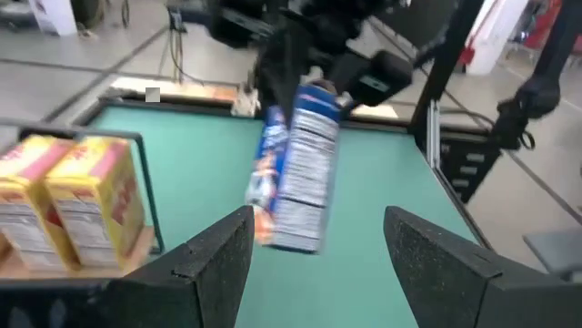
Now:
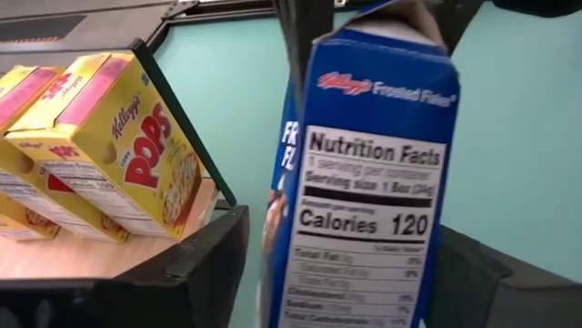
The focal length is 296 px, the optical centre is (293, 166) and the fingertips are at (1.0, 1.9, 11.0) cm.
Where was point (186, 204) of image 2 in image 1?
[132, 243]
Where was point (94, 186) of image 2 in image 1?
[85, 218]
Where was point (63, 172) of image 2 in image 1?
[67, 207]
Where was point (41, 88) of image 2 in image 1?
[63, 153]
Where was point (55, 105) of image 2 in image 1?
[82, 164]
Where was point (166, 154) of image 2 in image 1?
[131, 204]
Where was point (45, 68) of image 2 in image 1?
[61, 140]
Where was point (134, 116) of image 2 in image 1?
[121, 177]
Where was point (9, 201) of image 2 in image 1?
out of view
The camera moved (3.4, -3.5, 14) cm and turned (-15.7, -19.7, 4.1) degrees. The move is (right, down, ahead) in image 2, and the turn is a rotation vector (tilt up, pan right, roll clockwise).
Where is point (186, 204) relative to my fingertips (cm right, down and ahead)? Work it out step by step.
In image 1: (132, 243)
Lens distortion: small
Corrected for the turn = (132, 243) rotated by (15.7, 19.7, -4.1) degrees = (253, 162)
Disparity in x = 253 - 186 = 67 px
Pixels from centre = 253 - 293 = -40 px
Depth = (focal length · move right - pixels from centre · move ahead) / disparity = (296 · 3.4 - (-40) · 14) / 67 = (1006.4 - (-560)) / 67 = 1566.4 / 67 = 23.4 cm
Right of the camera = (x - centre x) · depth / focal length = (186 - 293) · 23.4 / 296 = -8.5 cm
Down from the camera = (y - centre y) · depth / focal length = (204 - 166) · 23.4 / 296 = 3.0 cm
Offset = (right, down, depth) - fingertips = (-8.5, 3.0, 23.4) - (1.0, 1.9, 11.0) = (-9.5, 1.1, 12.4) cm
Between the fingers? no
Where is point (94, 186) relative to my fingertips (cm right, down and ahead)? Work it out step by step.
In image 1: (85, 218)
Lens distortion: small
Corrected for the turn = (85, 218) rotated by (15.7, 19.7, -4.1) degrees = (214, 143)
Disparity in x = 214 - 94 = 120 px
Pixels from centre = 214 - 293 = -79 px
Depth = (focal length · move right - pixels from centre · move ahead) / disparity = (296 · 3.4 - (-79) · 14) / 120 = (1006.4 - (-1106)) / 120 = 2112.4 / 120 = 17.6 cm
Right of the camera ≈ -12.0 cm
Down from the camera ≈ 1.2 cm
Offset = (right, down, depth) - fingertips = (-12.0, 1.2, 17.6) - (1.0, 1.9, 11.0) = (-13.0, -0.7, 6.6) cm
Between the fingers? no
